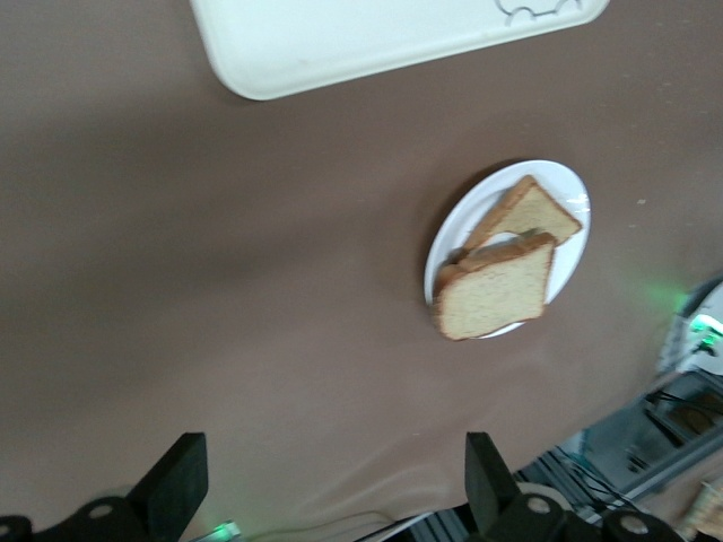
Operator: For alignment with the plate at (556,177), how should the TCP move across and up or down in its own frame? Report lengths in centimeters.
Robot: right by 21.7 centimeters, then up by 14.1 centimeters
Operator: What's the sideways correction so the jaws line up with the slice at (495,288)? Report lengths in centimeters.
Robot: right by 15.0 centimeters
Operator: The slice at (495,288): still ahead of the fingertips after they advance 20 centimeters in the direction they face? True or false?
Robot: true
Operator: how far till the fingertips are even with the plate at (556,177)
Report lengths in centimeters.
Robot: 32.2 centimeters
